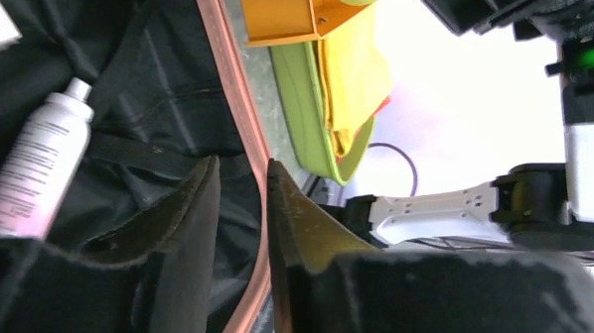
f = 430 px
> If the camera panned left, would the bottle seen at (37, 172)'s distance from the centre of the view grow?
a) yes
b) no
b
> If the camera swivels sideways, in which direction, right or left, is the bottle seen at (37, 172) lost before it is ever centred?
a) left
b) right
b
